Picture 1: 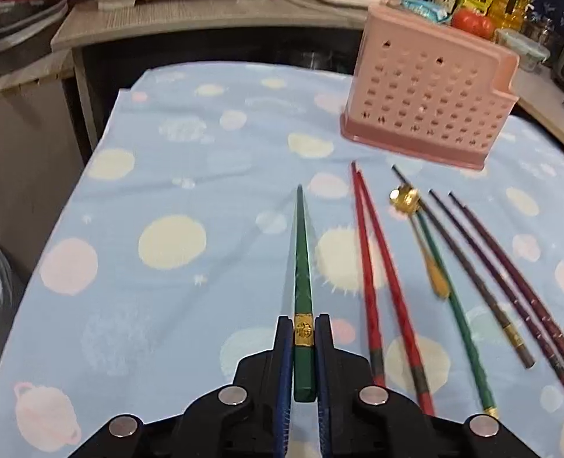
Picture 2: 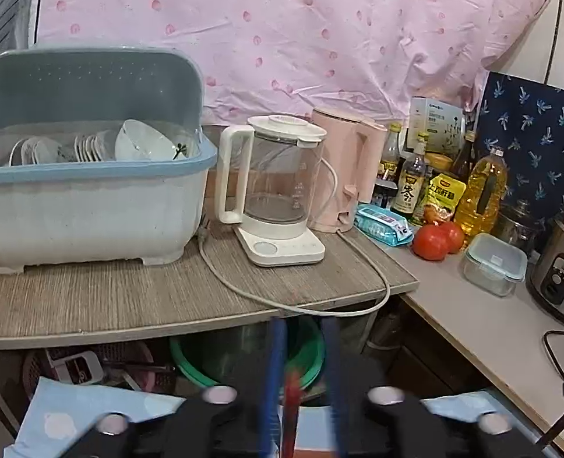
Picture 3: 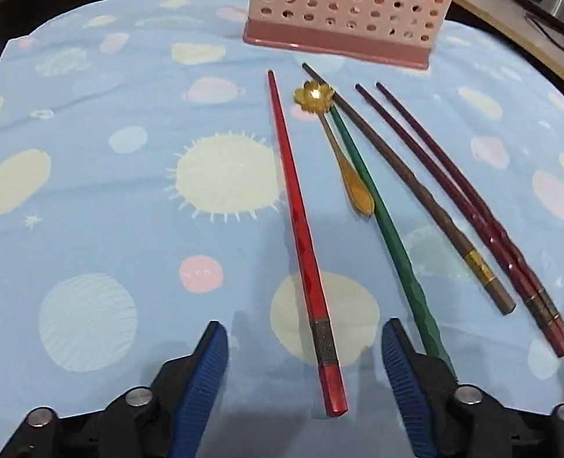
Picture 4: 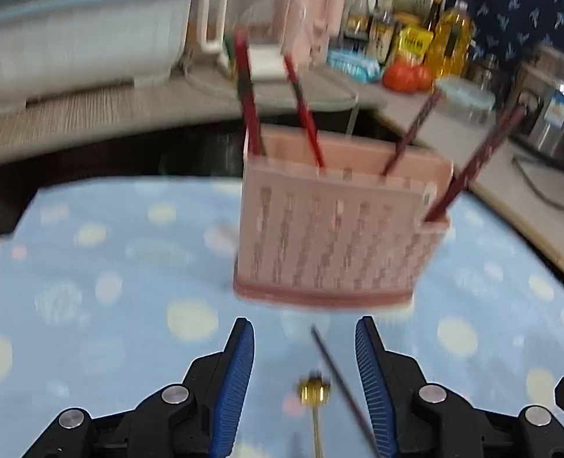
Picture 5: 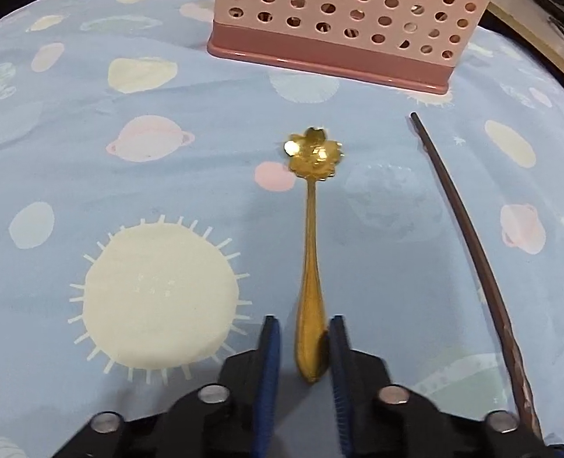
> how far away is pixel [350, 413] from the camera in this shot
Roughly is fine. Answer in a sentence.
The estimated depth of pixel [350, 413] from the camera is 74mm.
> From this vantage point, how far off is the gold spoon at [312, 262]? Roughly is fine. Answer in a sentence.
The distance between the lens and the gold spoon at [312, 262] is 145mm.
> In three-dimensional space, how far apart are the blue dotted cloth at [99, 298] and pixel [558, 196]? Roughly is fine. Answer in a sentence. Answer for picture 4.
The direct distance between the blue dotted cloth at [99, 298] and pixel [558, 196] works out to 769mm.
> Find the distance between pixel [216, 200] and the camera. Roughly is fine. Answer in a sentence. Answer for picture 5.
Pixel [216, 200] appears at a camera distance of 156mm.
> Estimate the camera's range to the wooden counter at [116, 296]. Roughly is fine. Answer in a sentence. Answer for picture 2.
The distance from the camera to the wooden counter at [116, 296] is 454mm.
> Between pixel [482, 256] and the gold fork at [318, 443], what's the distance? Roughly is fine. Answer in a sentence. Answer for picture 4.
As the crow flies, pixel [482, 256] to the gold fork at [318, 443] is 338mm.
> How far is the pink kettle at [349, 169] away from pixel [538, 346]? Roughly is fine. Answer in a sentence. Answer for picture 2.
The distance of the pink kettle at [349, 169] from pixel [538, 346] is about 514mm.
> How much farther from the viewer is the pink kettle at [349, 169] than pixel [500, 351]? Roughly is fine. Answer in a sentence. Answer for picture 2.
The depth of the pink kettle at [349, 169] minus the depth of pixel [500, 351] comes out to 172mm.
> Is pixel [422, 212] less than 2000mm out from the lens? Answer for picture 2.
Yes.
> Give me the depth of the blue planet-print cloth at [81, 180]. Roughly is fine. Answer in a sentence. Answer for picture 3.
The image puts the blue planet-print cloth at [81, 180] at a depth of 180mm.
